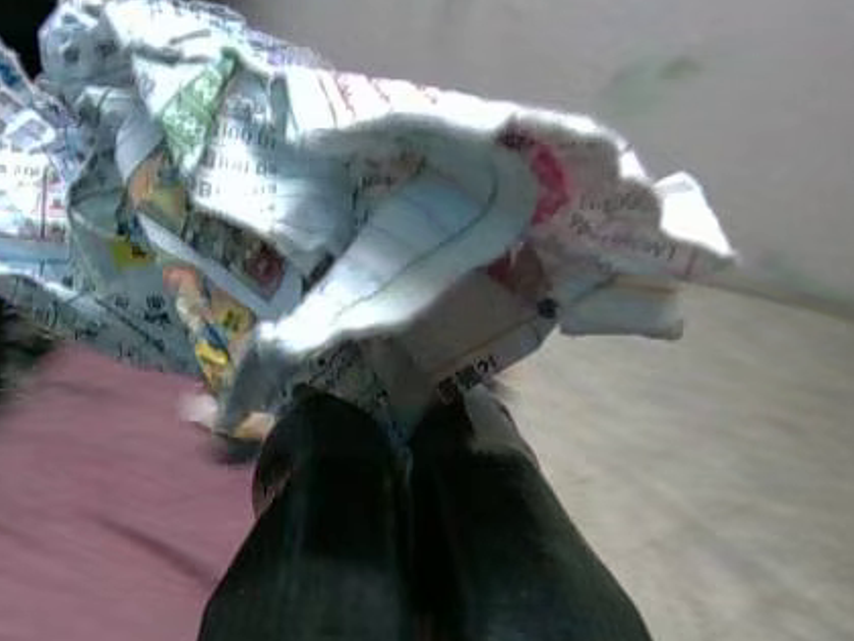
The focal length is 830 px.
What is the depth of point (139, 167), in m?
0.103
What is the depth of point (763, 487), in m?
0.771
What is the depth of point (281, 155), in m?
0.081
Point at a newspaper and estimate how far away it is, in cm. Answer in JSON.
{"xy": [210, 204], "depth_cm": 8.3}
